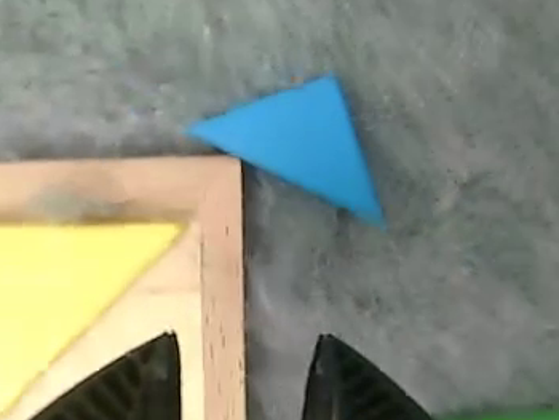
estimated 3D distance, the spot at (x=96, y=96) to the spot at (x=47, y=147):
4 centimetres
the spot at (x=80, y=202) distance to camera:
39 centimetres
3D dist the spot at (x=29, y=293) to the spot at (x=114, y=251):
5 centimetres
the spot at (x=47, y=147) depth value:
41 centimetres
